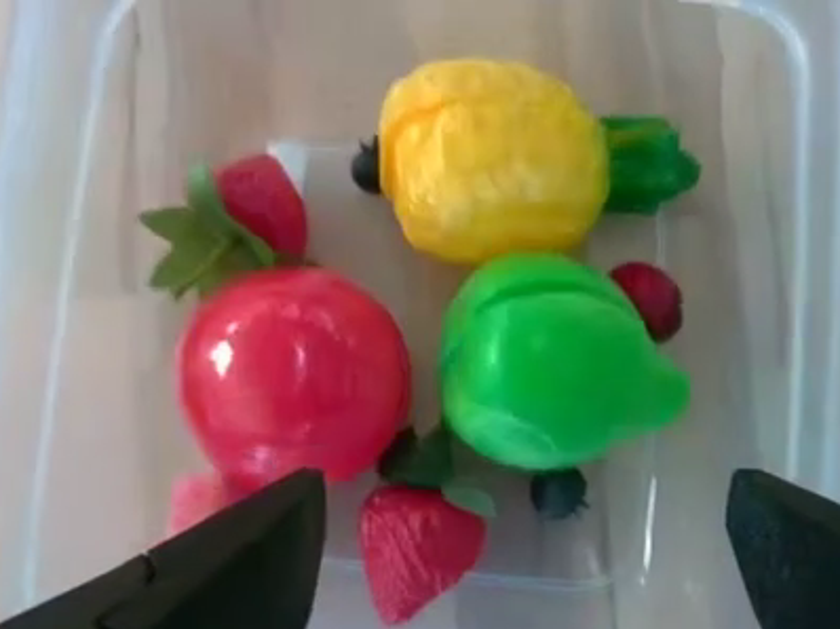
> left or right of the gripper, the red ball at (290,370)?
left
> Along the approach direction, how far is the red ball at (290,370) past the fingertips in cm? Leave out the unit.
4.6
